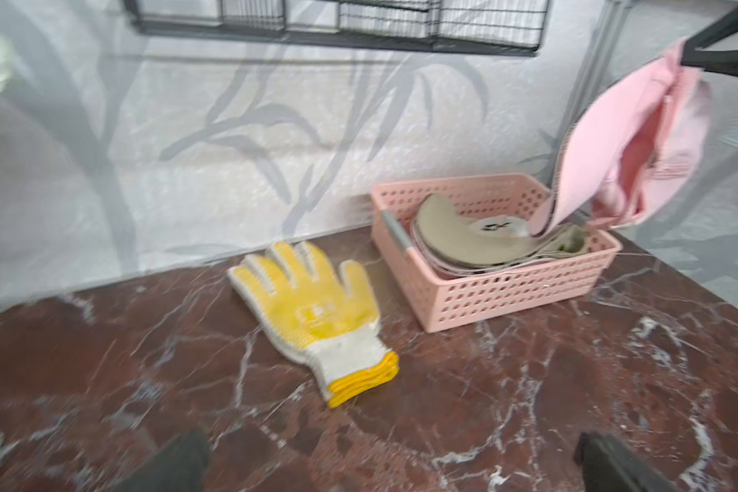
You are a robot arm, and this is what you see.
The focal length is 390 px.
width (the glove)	13.2 cm
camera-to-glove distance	43.9 cm
